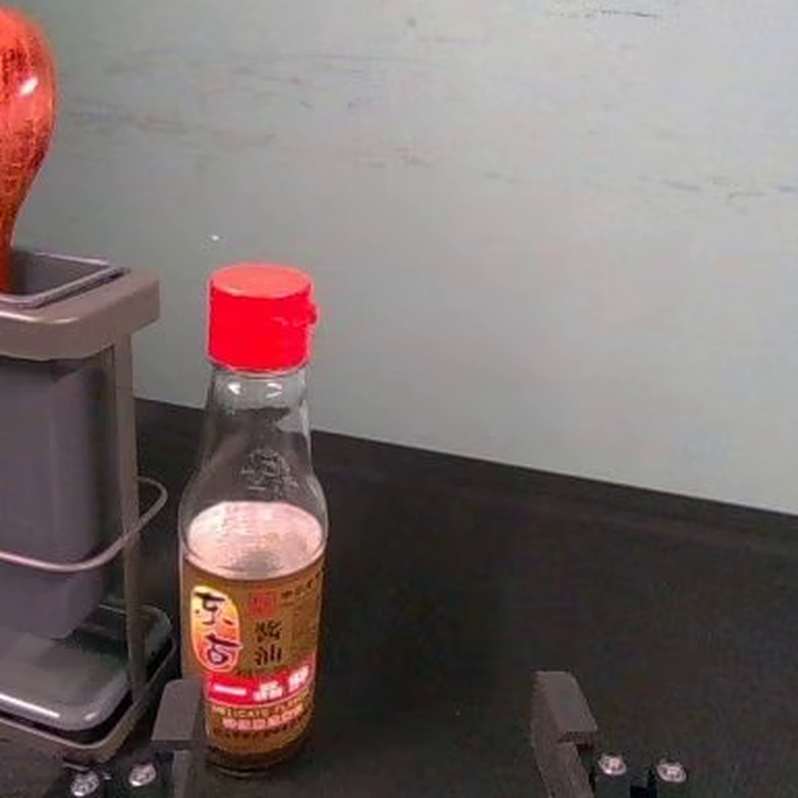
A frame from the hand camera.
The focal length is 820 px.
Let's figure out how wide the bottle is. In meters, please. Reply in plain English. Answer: 0.045m or so.
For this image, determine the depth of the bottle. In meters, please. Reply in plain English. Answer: I'd estimate 0.238m.
